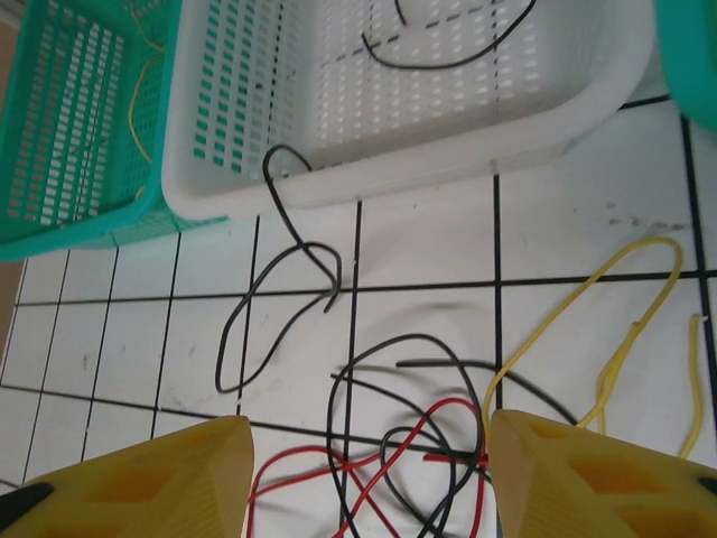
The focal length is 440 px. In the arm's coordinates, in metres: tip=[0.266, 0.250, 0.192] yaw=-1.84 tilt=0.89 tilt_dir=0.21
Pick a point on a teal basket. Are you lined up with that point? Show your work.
Teal basket: at (686, 21)
Where the gripper would land if it went straight down: (531, 417)
Offset right in the picture ≈ 0.086 m
Offset up in the picture ≈ 0.128 m
Picture right, in the arm's axes = (cos(yaw), sin(yaw)) = (cos(-1.84), sin(-1.84)) = (-0.266, -0.964)
Picture up, in the arm's axes = (-sin(yaw), cos(yaw)) = (0.964, -0.266)
Move = offset right * picture right + offset up * picture up = 0.086 * (-0.266, -0.964) + 0.128 * (0.964, -0.266) = (0.101, -0.117) m
Target = tip + move = (0.266, 0.250) + (0.101, -0.117) = (0.367, 0.133) m
Distance to move = sqrt(0.101^2 + (-0.117)^2) = 0.155 m
Lined up (within 0.02 m)? 0.155 >= 0.02, so no
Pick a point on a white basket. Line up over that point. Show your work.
White basket: at (270, 72)
Where the gripper would land if it went straight down: (531, 417)
Offset right in the picture ≈ -0.153 m
Offset up in the picture ≈ 0.262 m
Picture right, in the arm's axes = (cos(yaw), sin(yaw)) = (cos(-1.84), sin(-1.84)) = (-0.266, -0.964)
Picture up, in the arm's axes = (-sin(yaw), cos(yaw)) = (0.964, -0.266)
Move = offset right * picture right + offset up * picture up = -0.153 * (-0.266, -0.964) + 0.262 * (0.964, -0.266) = (0.293, 0.078) m
Target = tip + move = (0.266, 0.250) + (0.293, 0.078) = (0.559, 0.328) m
Distance to move = sqrt(0.293^2 + 0.078^2) = 0.303 m
Already lined up (within 0.02 m)? 0.303 >= 0.02, so no
